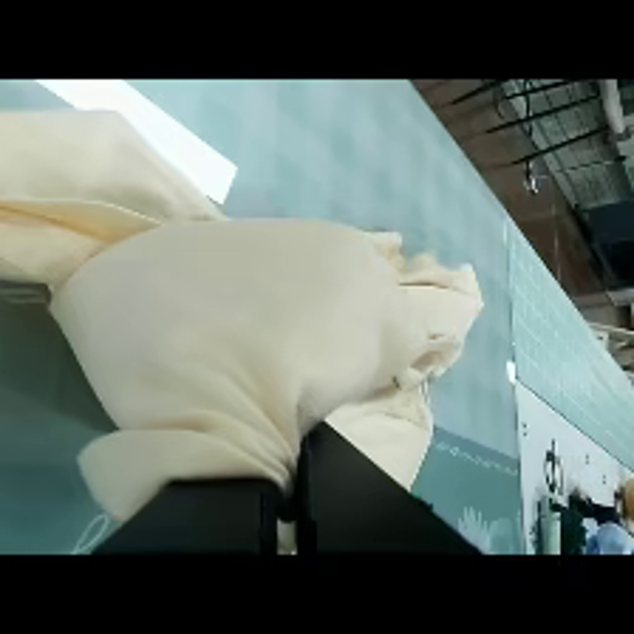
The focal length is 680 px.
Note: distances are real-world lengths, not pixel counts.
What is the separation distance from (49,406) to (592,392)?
1.31 m

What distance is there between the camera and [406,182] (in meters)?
0.71

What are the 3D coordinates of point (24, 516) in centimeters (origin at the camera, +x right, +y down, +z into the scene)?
(-11.7, 8.1, 29.2)

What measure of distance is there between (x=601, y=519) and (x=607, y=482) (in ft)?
1.14

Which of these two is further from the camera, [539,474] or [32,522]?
[539,474]

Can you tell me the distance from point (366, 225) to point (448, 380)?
0.716 ft

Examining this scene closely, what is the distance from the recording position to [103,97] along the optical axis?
0.36m

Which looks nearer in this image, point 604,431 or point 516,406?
point 516,406

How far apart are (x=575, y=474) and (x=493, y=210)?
1.681 feet

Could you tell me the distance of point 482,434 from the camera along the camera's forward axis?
80.4 centimetres

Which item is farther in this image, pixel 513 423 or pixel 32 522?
pixel 513 423

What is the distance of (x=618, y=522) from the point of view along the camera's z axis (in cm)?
113.1

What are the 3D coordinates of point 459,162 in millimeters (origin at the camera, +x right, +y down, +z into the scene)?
(211, -211, 868)

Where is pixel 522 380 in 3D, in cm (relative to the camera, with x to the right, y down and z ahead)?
(32.5, 7.6, 97.4)

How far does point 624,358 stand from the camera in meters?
4.62

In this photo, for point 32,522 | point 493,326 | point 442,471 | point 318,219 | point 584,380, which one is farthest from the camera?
point 584,380

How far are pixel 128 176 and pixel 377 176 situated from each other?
1.136 ft

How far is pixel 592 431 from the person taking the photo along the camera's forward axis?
1.35 meters

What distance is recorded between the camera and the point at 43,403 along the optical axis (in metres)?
0.31

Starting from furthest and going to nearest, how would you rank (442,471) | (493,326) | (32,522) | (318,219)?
(493,326) > (442,471) > (318,219) > (32,522)

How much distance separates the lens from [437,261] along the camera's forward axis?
754 mm

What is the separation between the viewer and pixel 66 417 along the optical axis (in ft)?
1.05

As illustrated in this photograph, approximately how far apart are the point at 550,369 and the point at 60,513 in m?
0.97
